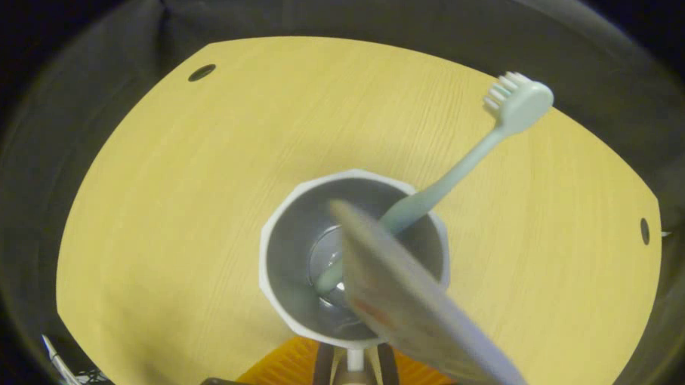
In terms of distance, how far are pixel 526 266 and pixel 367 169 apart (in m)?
0.178

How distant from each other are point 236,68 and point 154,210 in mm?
269

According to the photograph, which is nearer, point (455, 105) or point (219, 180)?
point (219, 180)

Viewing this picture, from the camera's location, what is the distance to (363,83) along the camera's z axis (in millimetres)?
266

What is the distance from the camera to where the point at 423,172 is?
0.682ft

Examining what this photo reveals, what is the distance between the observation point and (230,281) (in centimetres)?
17.8

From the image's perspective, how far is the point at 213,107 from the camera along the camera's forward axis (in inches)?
10.66

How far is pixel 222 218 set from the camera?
0.202 metres

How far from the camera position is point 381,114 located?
0.790 feet

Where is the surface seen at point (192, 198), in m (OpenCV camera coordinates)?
(-0.152, 0.000, 0.214)

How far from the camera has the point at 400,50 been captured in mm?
305

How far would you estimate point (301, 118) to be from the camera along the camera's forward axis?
24.4 cm

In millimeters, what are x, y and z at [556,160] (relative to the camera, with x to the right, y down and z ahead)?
(259, -60, 208)

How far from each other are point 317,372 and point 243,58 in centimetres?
45.8

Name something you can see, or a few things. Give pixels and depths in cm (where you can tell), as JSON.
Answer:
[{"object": "white cup", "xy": [294, 282]}, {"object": "flat toothpaste tube", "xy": [422, 305]}, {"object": "light wooden desk", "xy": [172, 198], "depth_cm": 21.5}, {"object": "pale green toothbrush", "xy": [452, 177]}]

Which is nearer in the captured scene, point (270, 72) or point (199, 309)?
point (199, 309)

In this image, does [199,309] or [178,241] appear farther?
[178,241]

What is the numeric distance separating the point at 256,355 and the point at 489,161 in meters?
0.298
